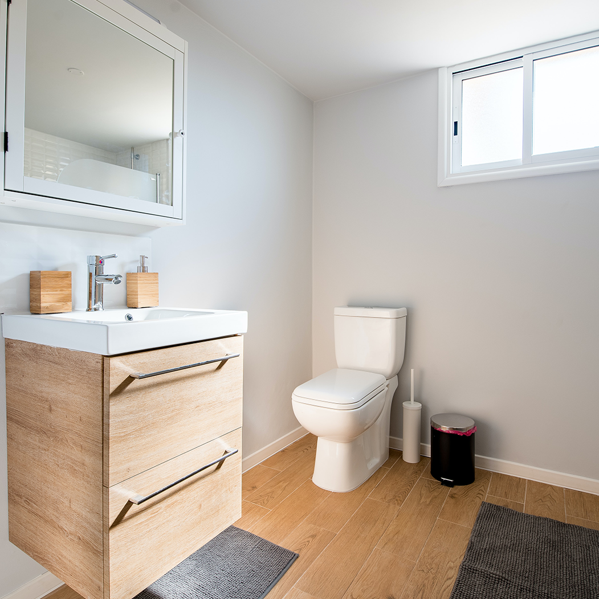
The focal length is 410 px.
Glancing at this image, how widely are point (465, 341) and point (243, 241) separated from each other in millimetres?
1350

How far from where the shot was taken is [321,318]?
110 inches

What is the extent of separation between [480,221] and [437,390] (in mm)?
981

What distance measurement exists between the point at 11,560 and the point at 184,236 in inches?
50.7

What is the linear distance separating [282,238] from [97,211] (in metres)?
1.32

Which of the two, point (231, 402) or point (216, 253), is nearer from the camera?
point (231, 402)

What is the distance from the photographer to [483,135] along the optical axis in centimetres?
230

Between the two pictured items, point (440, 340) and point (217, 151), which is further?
point (440, 340)

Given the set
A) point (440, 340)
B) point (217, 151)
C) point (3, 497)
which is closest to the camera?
point (3, 497)

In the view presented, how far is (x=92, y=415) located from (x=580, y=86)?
255 cm

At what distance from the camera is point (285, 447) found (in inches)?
99.7

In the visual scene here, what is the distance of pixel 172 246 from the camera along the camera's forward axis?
1.79m

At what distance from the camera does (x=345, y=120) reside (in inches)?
105

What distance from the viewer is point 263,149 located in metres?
2.34

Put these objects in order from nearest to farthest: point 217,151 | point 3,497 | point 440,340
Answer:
point 3,497 → point 217,151 → point 440,340

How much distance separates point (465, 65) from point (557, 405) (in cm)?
188

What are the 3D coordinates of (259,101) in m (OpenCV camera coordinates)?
(-0.22, -1.10, 2.29)

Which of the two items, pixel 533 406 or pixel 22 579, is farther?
pixel 533 406

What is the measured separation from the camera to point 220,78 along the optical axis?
79.7 inches

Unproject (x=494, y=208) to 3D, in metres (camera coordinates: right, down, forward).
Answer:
(1.05, -0.49, 2.21)

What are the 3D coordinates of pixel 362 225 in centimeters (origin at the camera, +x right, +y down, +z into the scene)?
(40, -47, 261)

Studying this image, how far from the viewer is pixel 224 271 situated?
6.80 ft

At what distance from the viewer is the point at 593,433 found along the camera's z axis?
199 cm
